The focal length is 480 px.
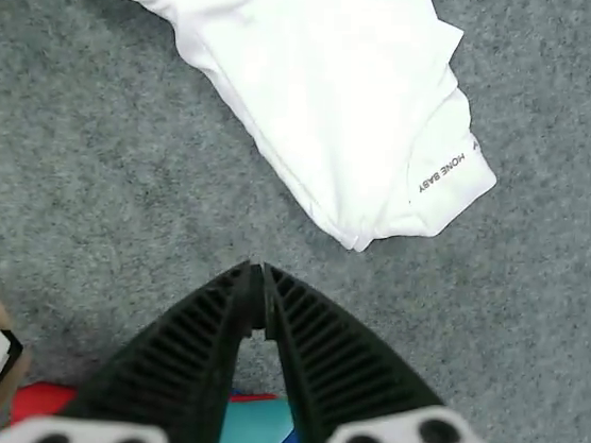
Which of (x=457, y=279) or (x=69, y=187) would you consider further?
(x=457, y=279)

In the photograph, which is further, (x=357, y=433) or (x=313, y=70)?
(x=313, y=70)

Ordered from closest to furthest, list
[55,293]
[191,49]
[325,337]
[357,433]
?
[357,433]
[325,337]
[191,49]
[55,293]

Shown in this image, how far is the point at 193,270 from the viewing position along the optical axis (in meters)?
0.27

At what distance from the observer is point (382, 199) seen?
0.836 feet

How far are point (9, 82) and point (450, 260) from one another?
0.833 feet

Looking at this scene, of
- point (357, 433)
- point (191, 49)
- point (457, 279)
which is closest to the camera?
point (357, 433)

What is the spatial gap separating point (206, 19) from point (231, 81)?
0.095 ft

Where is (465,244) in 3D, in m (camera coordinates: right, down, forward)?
(0.104, 0.014, 0.296)

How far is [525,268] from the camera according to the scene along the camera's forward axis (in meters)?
0.31

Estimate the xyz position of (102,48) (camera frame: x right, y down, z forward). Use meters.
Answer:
(-0.088, -0.079, 0.218)

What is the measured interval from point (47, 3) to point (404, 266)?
0.749ft

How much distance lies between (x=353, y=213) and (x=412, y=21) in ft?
0.33

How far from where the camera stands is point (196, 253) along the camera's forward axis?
0.867ft

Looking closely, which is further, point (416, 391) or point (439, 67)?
point (439, 67)

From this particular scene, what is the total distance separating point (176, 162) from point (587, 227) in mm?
256

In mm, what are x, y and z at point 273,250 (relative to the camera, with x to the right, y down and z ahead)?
(-12, 16, 272)

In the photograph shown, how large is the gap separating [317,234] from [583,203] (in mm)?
169

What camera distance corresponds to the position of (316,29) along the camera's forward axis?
23.2 cm

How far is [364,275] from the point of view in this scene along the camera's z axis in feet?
0.95

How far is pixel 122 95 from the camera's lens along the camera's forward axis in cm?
22.7

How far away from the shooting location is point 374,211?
25.5cm

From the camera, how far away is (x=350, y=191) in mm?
252
